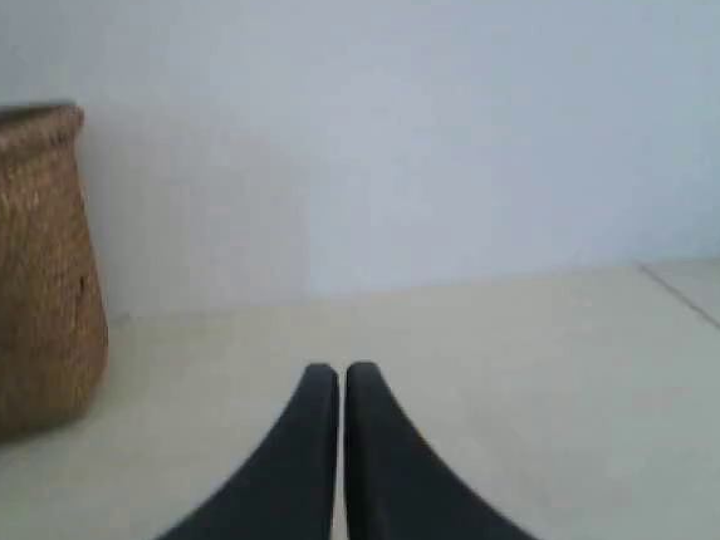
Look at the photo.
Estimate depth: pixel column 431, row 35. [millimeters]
595

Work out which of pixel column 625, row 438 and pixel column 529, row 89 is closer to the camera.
pixel column 625, row 438

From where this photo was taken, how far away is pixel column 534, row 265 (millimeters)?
712

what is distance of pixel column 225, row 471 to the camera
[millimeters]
463

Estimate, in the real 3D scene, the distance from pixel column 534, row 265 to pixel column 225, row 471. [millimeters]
417

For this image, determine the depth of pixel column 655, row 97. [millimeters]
639

